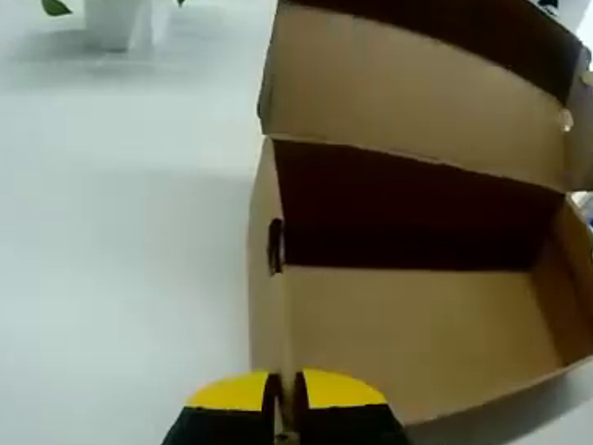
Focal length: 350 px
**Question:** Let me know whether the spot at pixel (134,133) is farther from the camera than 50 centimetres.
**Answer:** Nope

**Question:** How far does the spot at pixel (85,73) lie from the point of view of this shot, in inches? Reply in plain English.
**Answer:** In this image, the depth of the spot at pixel (85,73) is roughly 14.4 inches.

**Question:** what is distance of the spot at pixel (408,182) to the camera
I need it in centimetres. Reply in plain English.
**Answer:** From the lens, the spot at pixel (408,182) is about 21.5 centimetres away.

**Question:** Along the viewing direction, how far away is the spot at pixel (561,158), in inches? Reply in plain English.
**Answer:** The range from the camera to the spot at pixel (561,158) is 10.3 inches.

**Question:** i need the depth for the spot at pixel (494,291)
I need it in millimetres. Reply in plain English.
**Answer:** The z-distance from the camera to the spot at pixel (494,291) is 254 millimetres.

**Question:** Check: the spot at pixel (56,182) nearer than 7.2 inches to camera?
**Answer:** Nope

